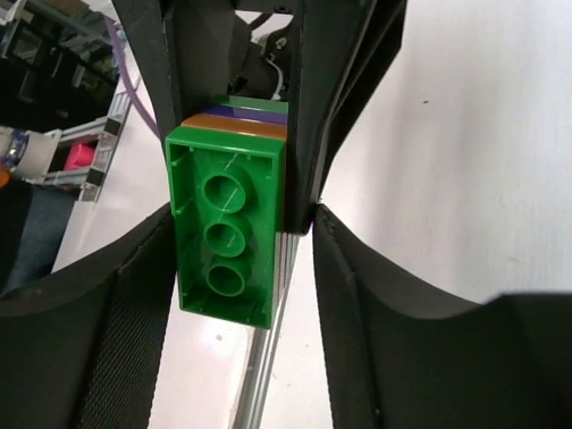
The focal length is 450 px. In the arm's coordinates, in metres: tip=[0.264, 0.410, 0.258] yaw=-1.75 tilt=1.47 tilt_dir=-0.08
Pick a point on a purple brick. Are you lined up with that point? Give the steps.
Purple brick: pixel (228, 111)
Where the gripper would land if it went straight down: (247, 212)
Gap right in the picture ≈ 0.012 m (measured parallel to the ground, though from here the point appears left of the landing spot)
Gap up in the picture ≈ 0.024 m
Picture right, in the arm's axes = (cos(yaw), sin(yaw)) = (cos(-1.75), sin(-1.75)) = (-0.178, -0.984)
Picture up, in the arm's axes = (-sin(yaw), cos(yaw)) = (0.984, -0.178)
Move = gap right × picture right + gap up × picture up = 0.012 × (-0.178, -0.984) + 0.024 × (0.984, -0.178) = (0.021, -0.016) m
New position = tip + move = (0.264, 0.410) + (0.021, -0.016) = (0.285, 0.394) m
Length of the move = √(0.021² + (-0.016)²) = 0.026 m
Lined up (within 0.02 m)? 0.026 ≥ 0.02, so no
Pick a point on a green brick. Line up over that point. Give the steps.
Green brick: pixel (226, 174)
Where the gripper would land if it went straight down: (247, 212)
Gap right in the picture ≈ 0.018 m (measured parallel to the ground, though from here the point appears left of the landing spot)
Gap up in the picture ≈ -0.003 m
Picture right, in the arm's axes = (cos(yaw), sin(yaw)) = (cos(-1.75), sin(-1.75)) = (-0.178, -0.984)
Picture up, in the arm's axes = (-sin(yaw), cos(yaw)) = (0.984, -0.178)
Move = gap right × picture right + gap up × picture up = 0.018 × (-0.178, -0.984) + (-0.003) × (0.984, -0.178) = (-0.006, -0.017) m
New position = tip + move = (0.264, 0.410) + (-0.006, -0.017) = (0.258, 0.393) m
Length of the move = √((-0.006)² + (-0.017)²) = 0.018 m
Lined up before moving (within 0.02 m)? 0.018 < 0.02, so yes
